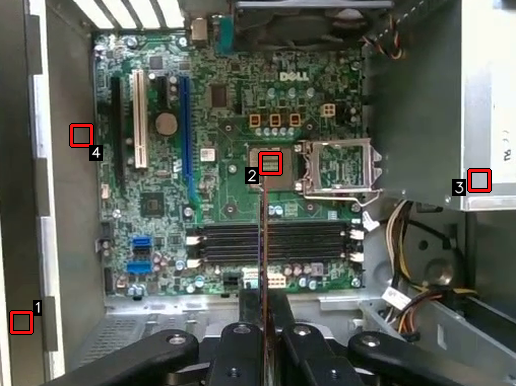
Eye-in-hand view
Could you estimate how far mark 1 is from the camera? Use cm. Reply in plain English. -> From the viewpoint of this photo, mark 1 is 21.1 cm away.
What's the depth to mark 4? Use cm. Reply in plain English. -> The camera is separated from mark 4 by 32.8 cm.
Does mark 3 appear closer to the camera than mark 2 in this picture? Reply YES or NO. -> YES
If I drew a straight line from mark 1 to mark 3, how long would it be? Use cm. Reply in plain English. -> Straight-line distance, mark 1 to mark 3: 27.4 cm.
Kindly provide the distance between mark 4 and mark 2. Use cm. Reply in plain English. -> Mark 4 and mark 2 sit about 16.7 cm from each other.
